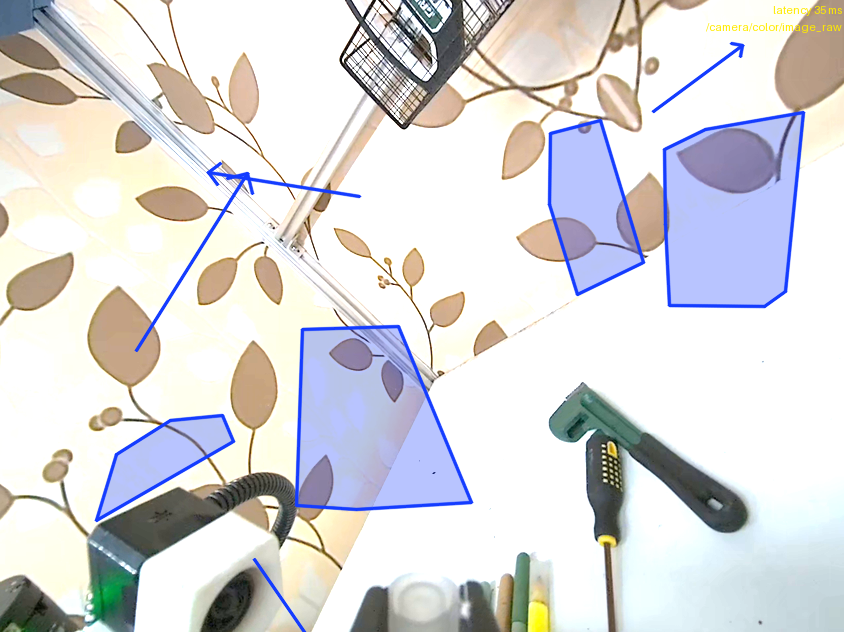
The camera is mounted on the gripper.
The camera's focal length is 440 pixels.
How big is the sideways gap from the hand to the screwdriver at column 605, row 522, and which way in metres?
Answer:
Right by 0.145 metres.
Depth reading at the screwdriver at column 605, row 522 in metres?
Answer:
0.346 metres.
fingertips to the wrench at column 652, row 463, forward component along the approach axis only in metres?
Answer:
0.215 metres.
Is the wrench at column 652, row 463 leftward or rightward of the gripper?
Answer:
Right.
